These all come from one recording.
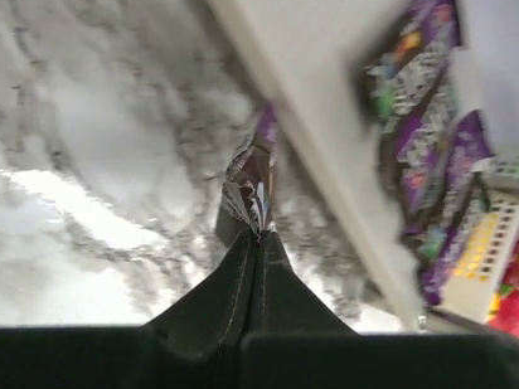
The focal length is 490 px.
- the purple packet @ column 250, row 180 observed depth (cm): 15.3
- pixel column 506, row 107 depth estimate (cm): 62.1
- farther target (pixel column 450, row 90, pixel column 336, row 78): pixel column 450, row 90
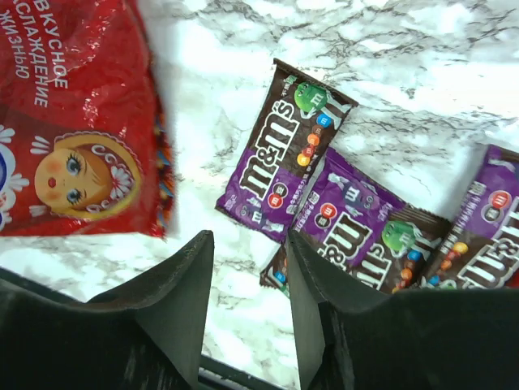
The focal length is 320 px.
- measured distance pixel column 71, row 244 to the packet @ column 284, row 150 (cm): 25.1
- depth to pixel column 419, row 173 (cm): 21.7
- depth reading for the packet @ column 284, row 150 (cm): 22.3
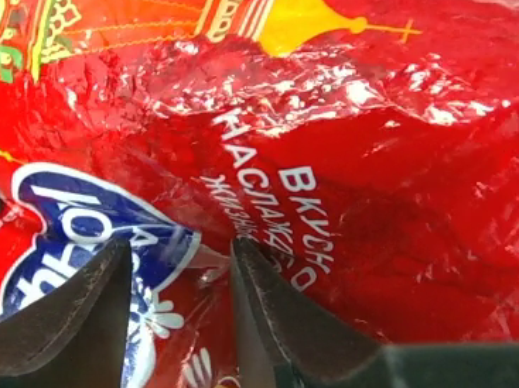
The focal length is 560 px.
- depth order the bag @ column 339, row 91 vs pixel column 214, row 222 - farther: pixel column 214, row 222
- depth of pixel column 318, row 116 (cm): 10.0
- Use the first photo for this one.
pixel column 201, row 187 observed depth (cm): 29.7
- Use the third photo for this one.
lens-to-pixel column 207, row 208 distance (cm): 13.2
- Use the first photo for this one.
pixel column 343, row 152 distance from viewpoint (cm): 28.4
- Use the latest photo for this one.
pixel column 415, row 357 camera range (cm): 3.5
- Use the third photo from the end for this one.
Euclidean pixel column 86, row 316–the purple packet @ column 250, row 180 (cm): 15.3
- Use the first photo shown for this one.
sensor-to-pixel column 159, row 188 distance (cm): 27.4
